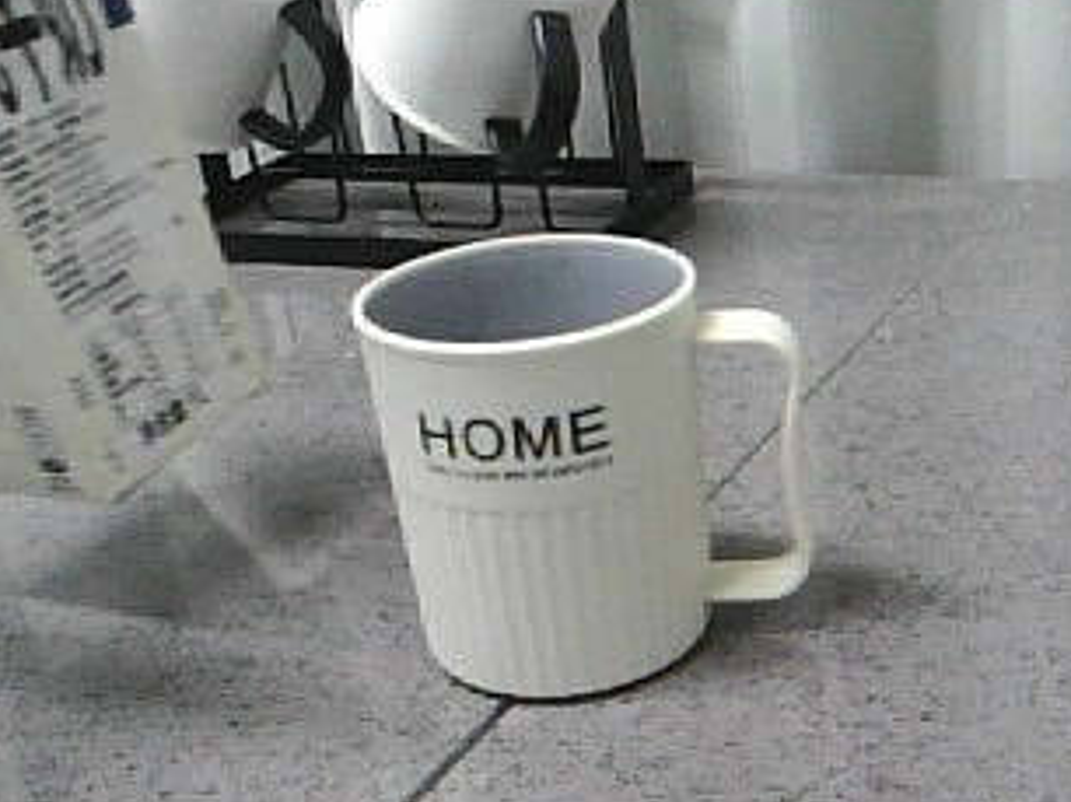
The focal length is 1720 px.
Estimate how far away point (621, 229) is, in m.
0.744
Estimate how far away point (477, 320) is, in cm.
44.2
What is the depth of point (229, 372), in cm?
48.5
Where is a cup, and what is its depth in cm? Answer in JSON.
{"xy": [530, 362], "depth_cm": 38.3}
